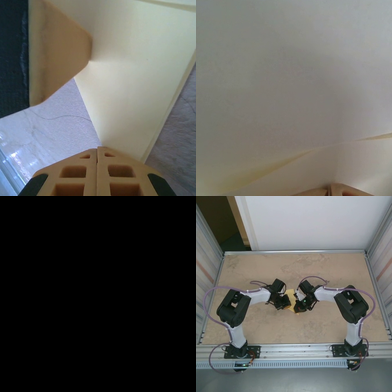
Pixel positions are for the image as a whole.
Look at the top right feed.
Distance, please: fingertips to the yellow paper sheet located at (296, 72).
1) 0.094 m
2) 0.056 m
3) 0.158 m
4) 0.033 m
2)
